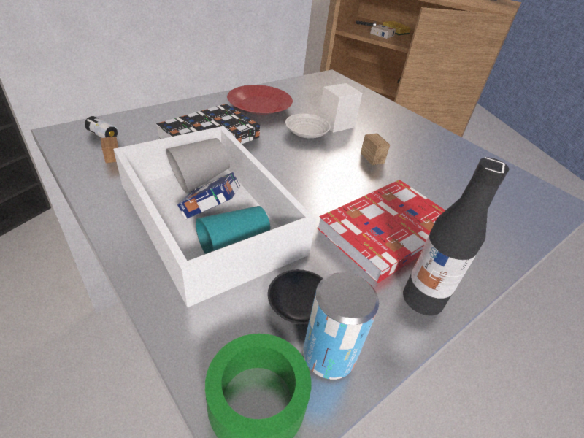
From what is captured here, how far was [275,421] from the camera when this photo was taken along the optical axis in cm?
36.4

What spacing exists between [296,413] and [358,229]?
31.5 cm

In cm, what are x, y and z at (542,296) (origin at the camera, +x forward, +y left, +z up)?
(168.4, -110.3, -34.0)

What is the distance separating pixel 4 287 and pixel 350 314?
1.58m

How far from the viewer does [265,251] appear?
0.53 metres

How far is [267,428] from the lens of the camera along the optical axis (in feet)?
1.18

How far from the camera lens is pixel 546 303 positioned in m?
1.65

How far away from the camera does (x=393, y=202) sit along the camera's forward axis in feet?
2.23

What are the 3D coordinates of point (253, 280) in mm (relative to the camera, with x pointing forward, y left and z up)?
(550, 55, -89)

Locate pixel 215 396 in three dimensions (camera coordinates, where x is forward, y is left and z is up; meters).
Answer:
(0.376, 0.075, -0.175)

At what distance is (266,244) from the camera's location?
51.8 centimetres

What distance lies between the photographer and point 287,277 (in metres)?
0.54

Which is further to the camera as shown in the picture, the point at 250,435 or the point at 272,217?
the point at 272,217

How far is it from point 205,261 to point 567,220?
0.69 metres

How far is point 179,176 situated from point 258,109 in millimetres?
355

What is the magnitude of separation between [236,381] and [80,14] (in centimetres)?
86.7

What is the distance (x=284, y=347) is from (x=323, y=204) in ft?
1.08

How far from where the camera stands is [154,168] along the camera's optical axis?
686mm

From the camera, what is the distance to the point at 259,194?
2.166 feet

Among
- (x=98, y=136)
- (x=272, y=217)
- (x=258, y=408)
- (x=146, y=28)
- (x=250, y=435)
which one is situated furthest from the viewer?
(x=146, y=28)

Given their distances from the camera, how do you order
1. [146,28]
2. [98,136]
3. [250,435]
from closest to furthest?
[250,435], [98,136], [146,28]

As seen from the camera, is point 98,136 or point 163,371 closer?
point 163,371

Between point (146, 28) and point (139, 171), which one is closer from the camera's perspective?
point (139, 171)
